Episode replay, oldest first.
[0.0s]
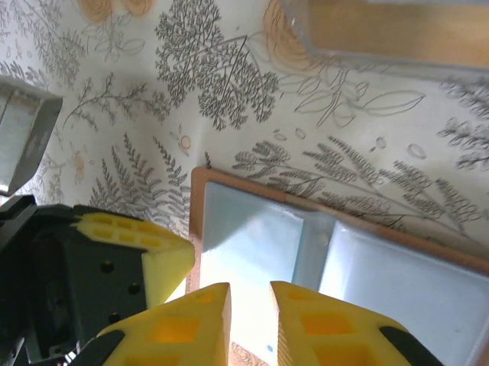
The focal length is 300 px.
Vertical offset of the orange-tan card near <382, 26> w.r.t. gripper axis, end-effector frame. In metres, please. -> up by 0.078
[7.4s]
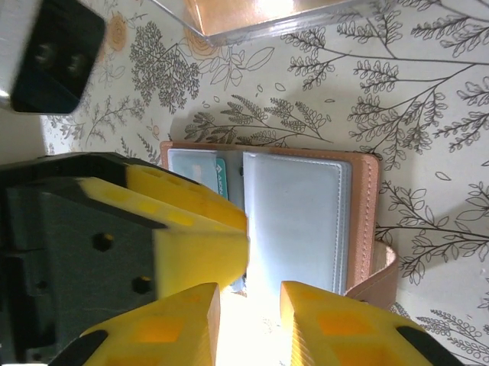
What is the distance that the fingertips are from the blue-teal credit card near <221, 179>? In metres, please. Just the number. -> 0.099
